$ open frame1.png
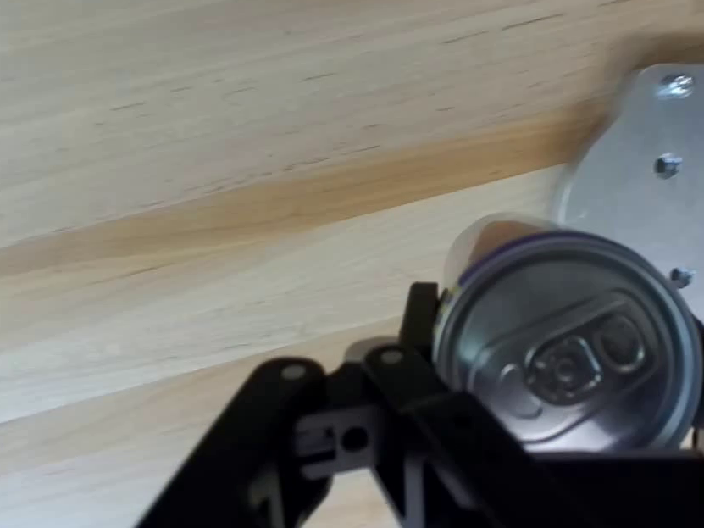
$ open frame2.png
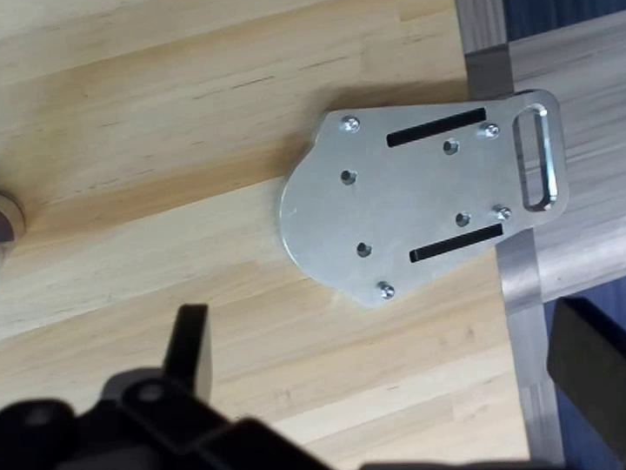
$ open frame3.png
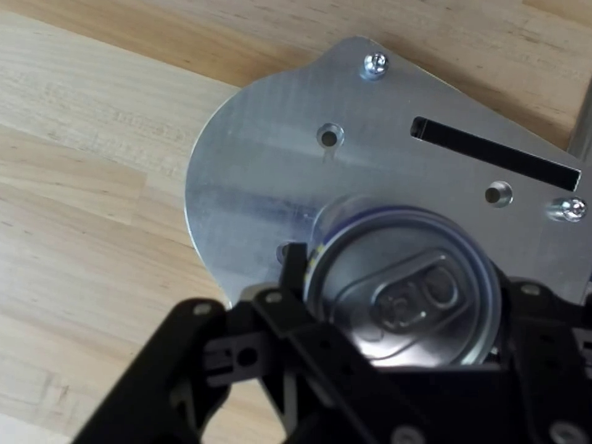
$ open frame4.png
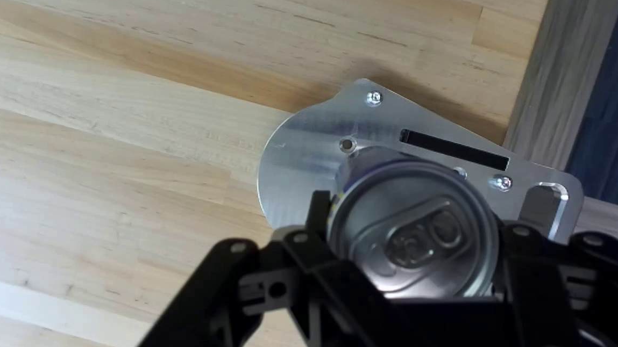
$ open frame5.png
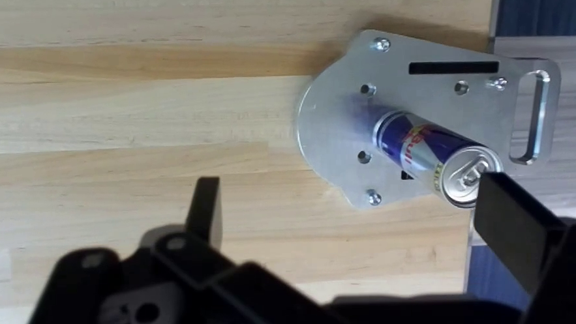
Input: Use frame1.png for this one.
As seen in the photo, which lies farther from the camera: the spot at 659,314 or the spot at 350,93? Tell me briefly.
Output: My answer is the spot at 350,93.
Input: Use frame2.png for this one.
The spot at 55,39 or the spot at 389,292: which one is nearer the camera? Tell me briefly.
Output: The spot at 55,39, by the look of it.
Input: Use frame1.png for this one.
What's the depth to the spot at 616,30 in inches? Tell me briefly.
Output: Close to 13.5 inches.
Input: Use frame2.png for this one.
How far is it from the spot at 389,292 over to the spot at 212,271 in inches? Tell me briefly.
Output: My estimate is 6.5 inches.
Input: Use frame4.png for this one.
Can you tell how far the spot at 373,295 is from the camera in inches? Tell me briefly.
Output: 3.6 inches, roughly.
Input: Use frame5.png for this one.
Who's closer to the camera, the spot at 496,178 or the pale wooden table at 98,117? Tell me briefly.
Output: That would be the spot at 496,178.
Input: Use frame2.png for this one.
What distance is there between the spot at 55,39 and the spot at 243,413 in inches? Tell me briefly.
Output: Somewhere around 14.8 inches.
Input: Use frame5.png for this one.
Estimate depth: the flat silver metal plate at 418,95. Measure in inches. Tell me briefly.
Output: It's roughly 19.3 inches from the lens.
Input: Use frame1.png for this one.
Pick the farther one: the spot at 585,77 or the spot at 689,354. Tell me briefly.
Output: That would be the spot at 585,77.
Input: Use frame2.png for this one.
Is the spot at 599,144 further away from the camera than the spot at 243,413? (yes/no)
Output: Yes
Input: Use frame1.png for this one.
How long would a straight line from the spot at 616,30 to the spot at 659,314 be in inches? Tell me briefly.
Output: That's roughly 10.7 inches.
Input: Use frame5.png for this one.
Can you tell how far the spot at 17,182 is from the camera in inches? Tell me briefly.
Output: 17.9 inches.
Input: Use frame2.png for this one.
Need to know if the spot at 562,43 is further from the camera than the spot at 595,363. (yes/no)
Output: Yes
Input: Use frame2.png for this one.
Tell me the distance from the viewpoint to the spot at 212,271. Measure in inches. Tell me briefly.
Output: 22.5 inches or so.
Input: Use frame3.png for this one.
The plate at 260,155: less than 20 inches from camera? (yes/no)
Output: Yes
